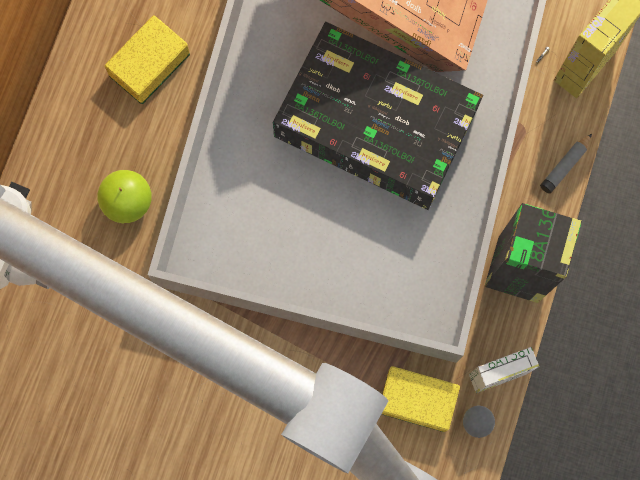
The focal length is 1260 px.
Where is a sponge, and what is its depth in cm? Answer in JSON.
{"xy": [147, 59], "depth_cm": 165.2}
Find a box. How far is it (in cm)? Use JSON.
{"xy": [533, 253], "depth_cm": 145.3}
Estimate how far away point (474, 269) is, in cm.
158.6
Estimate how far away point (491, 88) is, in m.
1.687
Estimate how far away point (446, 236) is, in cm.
164.4
